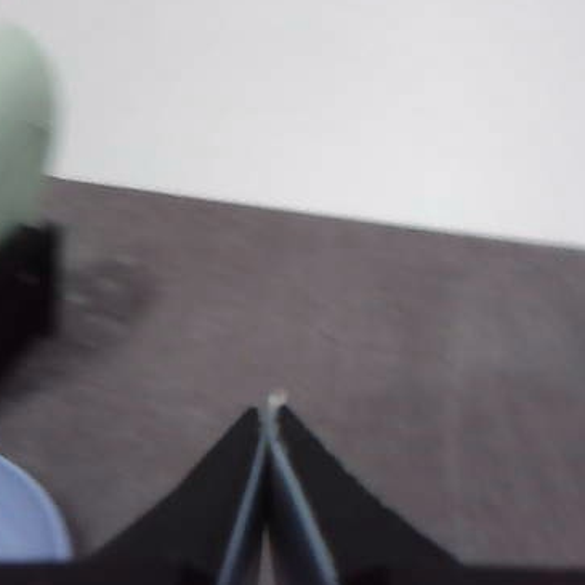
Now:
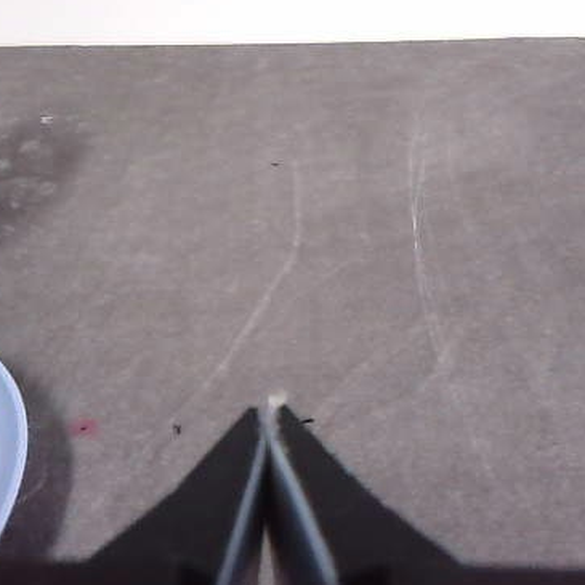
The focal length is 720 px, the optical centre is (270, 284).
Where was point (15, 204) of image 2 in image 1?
[86, 340]
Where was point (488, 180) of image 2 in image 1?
[524, 385]
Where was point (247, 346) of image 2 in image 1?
hidden
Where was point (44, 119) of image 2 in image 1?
[126, 261]
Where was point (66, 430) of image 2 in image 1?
hidden
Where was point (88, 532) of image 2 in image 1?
out of view
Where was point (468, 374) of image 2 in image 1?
hidden
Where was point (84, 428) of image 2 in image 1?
hidden
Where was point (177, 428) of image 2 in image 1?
out of view
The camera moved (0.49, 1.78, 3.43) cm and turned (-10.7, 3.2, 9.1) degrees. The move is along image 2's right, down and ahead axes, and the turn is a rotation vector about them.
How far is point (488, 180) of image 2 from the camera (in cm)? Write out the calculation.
Same point in image 1: (524, 385)
Lens distortion: small
Corrected for the turn = (524, 385) rotated by (10.7, -3.2, -9.1) degrees = (481, 212)
Shift in y = 212 - 180 = 32 px
Pixels from centre = 212 - 284 = -72 px
Depth = (focal length * move down - pixels from centre * move ahead) / shift = (720 * 1.78 - (-72) * 3.43) / 32 = (1281.6 - (-246.96)) / 32 = 1528.56 / 32 = 47.8 cm
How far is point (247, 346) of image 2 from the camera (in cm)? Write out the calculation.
Same point in image 1: hidden, so can't triangulate
Depth by eye ≈ 33.3 cm
